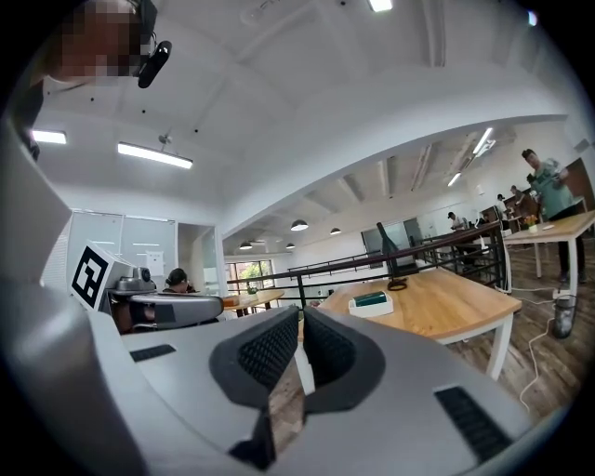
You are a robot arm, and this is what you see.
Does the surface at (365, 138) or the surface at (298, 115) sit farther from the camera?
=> surface at (298, 115)
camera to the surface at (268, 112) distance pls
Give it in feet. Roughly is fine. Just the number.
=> 7
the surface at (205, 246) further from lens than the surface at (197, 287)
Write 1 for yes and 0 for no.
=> 0
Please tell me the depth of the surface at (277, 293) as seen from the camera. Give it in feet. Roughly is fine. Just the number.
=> 6
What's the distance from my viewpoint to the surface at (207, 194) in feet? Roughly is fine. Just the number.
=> 10
